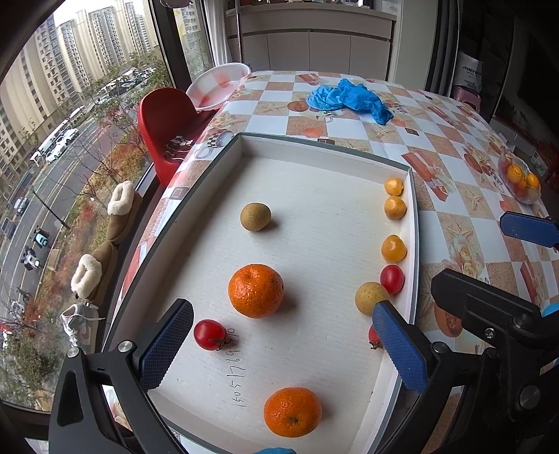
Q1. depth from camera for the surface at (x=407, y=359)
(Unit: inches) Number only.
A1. 2.6

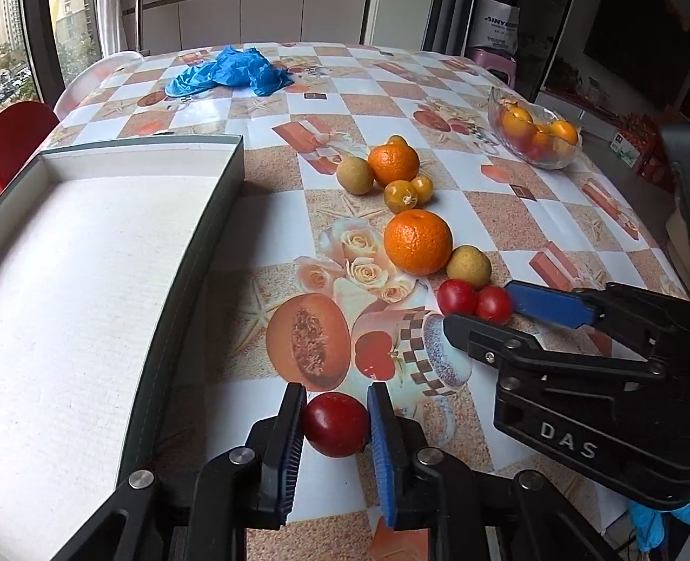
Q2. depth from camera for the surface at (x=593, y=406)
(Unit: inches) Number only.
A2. 3.2

